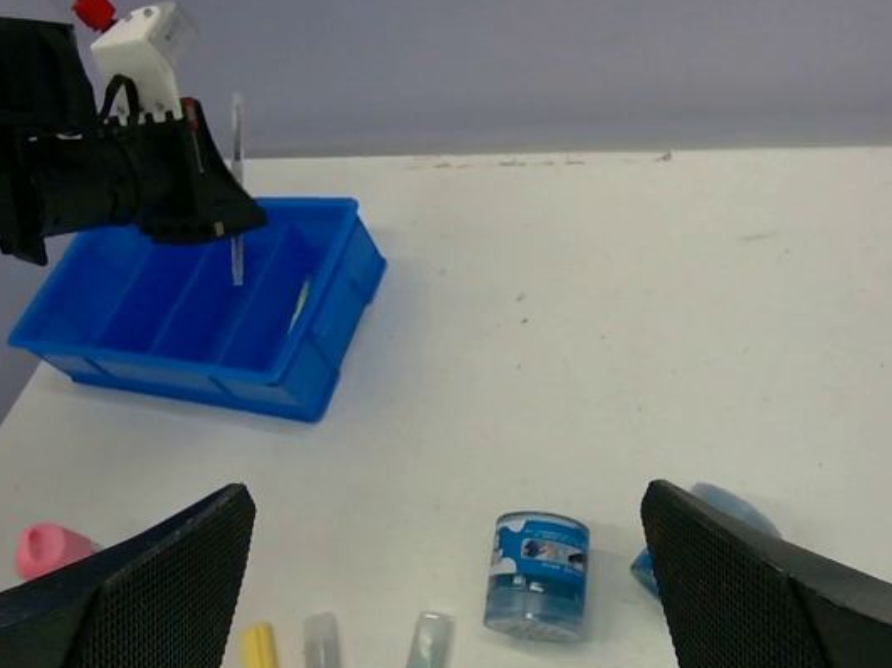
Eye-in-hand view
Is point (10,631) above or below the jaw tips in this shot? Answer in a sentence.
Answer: Point (10,631) appears below the jaw tips in the shot.
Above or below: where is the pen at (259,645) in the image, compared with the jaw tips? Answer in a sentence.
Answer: In the image, the pen at (259,645) is below the jaw tips.
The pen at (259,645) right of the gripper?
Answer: No.
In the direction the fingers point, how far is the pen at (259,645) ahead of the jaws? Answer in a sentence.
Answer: Depth-wise, along the approach, the pen at (259,645) lies in front of the fingers by 9.6 centimeters.
